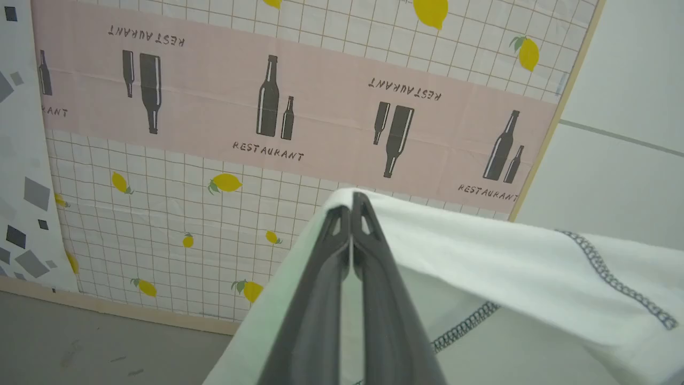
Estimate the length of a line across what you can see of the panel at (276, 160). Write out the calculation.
Physical size ≈ 128.1 cm
Edges: (50, 160), (533, 160)
Apparent size = 533 - 50 = 483 px
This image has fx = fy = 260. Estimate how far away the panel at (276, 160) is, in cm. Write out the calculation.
Depth = focal length · physical size / apparent size = 260 · 128.1 / 483 = 69.0 cm
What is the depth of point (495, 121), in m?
0.650
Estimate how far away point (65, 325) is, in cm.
79.4
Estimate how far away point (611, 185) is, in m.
0.912
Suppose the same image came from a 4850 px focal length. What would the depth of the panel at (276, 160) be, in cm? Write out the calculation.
Depth = focal length · physical size / apparent size = 4850 · 128.1 / 483 = 1286.3 cm
